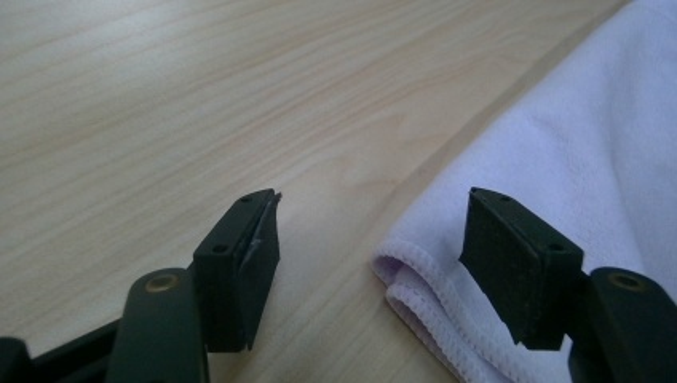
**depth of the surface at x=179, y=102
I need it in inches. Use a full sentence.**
From where the picture was taken, the surface at x=179, y=102 is about 5.5 in away.

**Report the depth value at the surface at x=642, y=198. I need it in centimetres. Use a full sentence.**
Looking through the camera, the surface at x=642, y=198 is about 16.7 cm away.

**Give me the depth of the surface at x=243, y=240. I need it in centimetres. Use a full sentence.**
The z-distance from the camera to the surface at x=243, y=240 is 7.3 cm.

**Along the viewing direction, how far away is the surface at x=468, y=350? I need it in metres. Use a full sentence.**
The surface at x=468, y=350 lies at roughly 0.098 m from the camera.

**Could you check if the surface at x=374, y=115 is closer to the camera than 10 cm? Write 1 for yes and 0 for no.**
0

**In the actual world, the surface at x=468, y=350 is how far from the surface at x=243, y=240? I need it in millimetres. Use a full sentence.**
As the crow flies, the surface at x=468, y=350 to the surface at x=243, y=240 is 71 mm.

